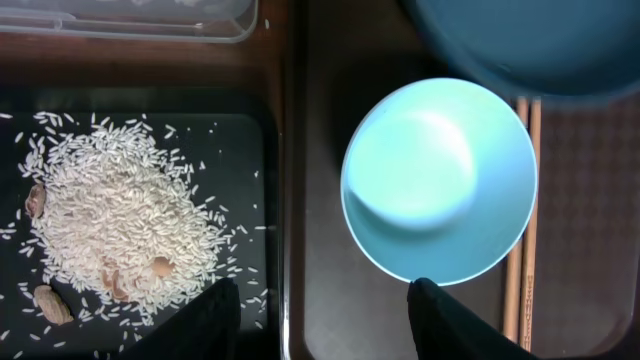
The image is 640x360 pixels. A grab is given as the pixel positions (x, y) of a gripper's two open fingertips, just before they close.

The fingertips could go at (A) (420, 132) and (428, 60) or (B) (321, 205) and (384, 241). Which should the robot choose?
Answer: A

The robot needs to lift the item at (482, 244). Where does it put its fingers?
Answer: [[424, 126], [436, 70]]

